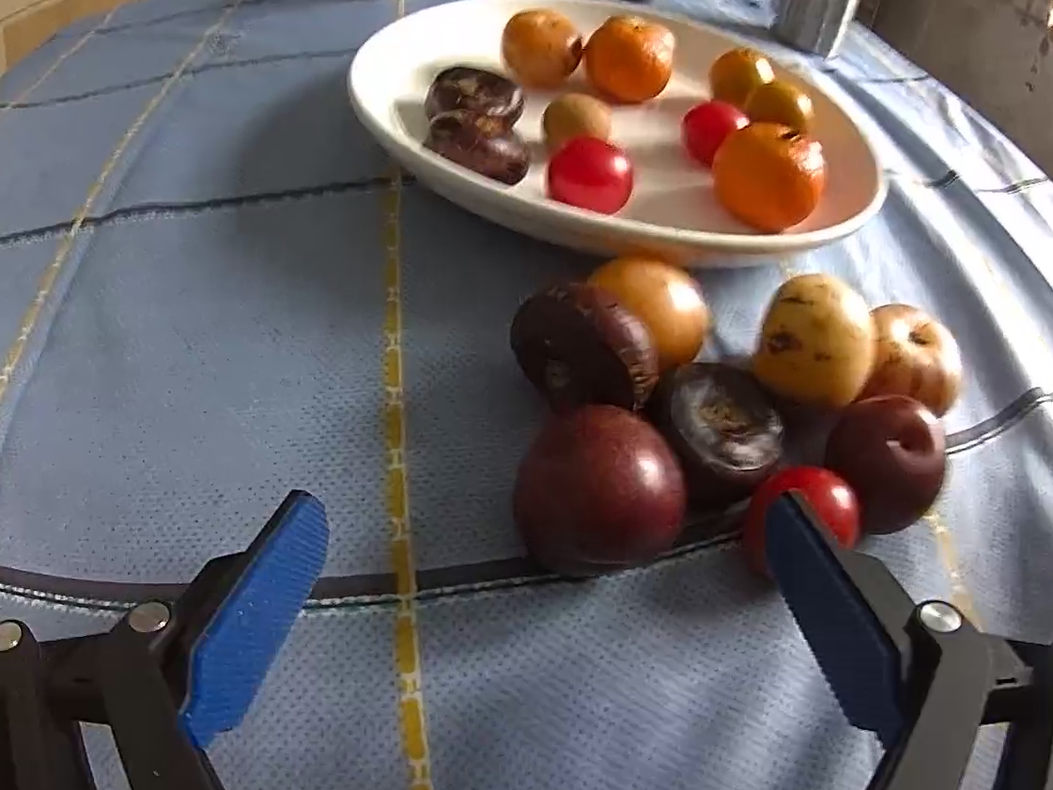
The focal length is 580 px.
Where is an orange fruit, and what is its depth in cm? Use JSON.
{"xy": [627, 55], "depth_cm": 26.1}
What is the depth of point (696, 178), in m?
0.244
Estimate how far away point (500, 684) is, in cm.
11.5
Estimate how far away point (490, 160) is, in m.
0.195
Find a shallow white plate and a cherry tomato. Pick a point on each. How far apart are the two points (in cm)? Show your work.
Shallow white plate: pixel (450, 34), depth ≈ 28.9 cm
Cherry tomato: pixel (591, 174), depth ≈ 19.1 cm
Difference across the image ≈ 13.4 cm
Depth difference = 28.9 - 19.1 = 9.8 cm
Straight-line distance = √(difference across the image² + depth difference²) = √(13.4² + 9.8²) = 16.6 cm
